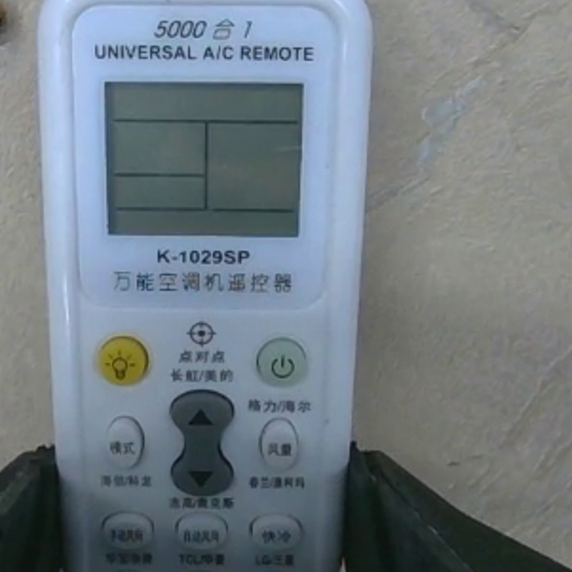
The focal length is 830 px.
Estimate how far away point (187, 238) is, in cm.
12.4
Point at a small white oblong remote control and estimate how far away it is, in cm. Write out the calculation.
Position in the image: (204, 61)
Edge pixels: (52, 345), (354, 345)
Apparent span = 354 - 52 = 302 px
Physical span ≈ 4.7 cm
Distance from the camera = focal length × physical span / apparent span = 830 × 4.7 / 302 = 12.9 cm
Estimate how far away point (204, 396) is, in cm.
13.0
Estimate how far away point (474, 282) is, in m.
0.160
